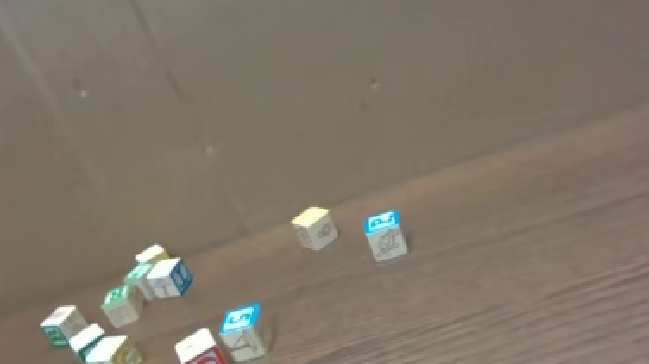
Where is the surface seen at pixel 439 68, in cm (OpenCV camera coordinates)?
(11.2, -11.1, 57.3)

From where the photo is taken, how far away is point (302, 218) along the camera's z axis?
0.550m

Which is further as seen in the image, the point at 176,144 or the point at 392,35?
the point at 176,144

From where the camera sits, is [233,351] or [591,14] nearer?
[233,351]

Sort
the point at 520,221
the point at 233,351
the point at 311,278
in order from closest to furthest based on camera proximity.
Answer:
the point at 233,351 < the point at 520,221 < the point at 311,278

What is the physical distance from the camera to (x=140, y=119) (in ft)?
1.981

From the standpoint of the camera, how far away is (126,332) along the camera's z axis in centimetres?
54.2

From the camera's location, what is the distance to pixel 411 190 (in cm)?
58.9

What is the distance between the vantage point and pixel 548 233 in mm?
436

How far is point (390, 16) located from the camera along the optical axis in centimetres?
55.5

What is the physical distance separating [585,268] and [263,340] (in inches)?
9.35

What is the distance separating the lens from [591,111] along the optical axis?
1.924 feet

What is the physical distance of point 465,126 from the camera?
1.954ft

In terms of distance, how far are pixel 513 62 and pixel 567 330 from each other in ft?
1.020

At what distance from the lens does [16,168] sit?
0.634 meters

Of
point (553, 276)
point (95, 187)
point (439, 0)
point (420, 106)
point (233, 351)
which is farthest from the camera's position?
point (95, 187)

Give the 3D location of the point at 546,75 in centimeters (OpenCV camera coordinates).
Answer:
(21.6, -10.3, 57.4)

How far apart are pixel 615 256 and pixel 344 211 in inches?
11.18

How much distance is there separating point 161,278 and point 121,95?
200 millimetres

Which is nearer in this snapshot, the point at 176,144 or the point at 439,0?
the point at 439,0

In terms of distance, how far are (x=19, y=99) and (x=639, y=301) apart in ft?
1.988

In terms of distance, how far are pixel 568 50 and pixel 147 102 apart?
426mm

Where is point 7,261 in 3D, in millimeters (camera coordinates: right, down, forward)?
(-410, 102, 689)
